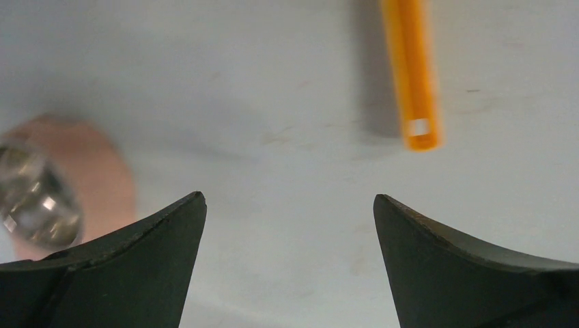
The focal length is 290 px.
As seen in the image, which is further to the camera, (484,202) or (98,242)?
(484,202)

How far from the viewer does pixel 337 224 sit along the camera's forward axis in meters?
0.27

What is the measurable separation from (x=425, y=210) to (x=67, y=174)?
1.063ft

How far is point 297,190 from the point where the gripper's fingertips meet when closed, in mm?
123

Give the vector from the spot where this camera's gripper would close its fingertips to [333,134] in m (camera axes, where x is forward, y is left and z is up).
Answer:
(0.096, -0.037, 0.043)

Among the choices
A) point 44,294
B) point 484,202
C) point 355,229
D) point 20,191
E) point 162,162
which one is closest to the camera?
point 44,294

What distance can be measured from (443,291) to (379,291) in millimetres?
225

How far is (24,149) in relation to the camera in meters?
0.32

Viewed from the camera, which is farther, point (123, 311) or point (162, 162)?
point (162, 162)

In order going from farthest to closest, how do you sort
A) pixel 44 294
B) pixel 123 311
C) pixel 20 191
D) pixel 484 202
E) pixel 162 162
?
pixel 20 191 > pixel 162 162 > pixel 484 202 > pixel 123 311 > pixel 44 294

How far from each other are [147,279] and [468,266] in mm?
91

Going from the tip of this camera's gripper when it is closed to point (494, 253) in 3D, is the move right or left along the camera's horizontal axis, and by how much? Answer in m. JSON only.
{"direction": "right", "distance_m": 0.056}

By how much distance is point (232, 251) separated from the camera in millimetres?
320

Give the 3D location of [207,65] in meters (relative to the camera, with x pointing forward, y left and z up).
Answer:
(0.256, 0.073, 0.086)

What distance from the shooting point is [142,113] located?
0.29 metres

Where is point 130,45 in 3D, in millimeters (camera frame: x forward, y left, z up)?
(270, 149, 111)

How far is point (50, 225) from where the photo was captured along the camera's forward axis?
0.33 metres

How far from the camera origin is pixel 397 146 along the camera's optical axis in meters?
0.23

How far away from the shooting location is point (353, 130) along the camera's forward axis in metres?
0.24

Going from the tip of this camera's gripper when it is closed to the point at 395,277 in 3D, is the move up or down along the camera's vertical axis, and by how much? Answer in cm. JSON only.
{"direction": "down", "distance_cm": 2.9}

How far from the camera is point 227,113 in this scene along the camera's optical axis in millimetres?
265

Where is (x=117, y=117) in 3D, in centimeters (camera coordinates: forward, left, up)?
(30.2, 18.1, 4.9)

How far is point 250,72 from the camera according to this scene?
247 millimetres

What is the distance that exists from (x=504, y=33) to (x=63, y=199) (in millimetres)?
462

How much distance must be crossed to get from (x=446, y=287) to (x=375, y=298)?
0.765 feet

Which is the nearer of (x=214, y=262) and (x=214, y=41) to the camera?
(x=214, y=41)

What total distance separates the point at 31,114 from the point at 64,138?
0.344ft
